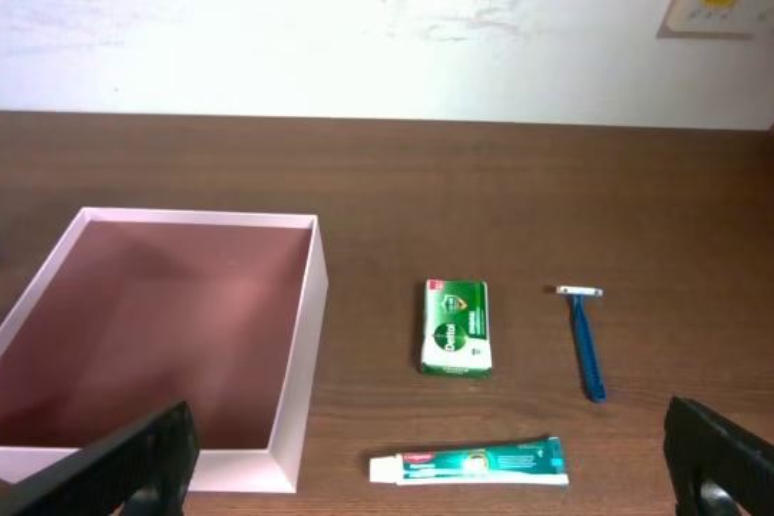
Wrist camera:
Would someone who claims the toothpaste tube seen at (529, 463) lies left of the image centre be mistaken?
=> Yes.
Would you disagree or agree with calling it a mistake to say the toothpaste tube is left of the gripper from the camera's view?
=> Agree.
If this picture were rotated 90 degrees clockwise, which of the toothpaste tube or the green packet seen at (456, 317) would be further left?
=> The toothpaste tube.
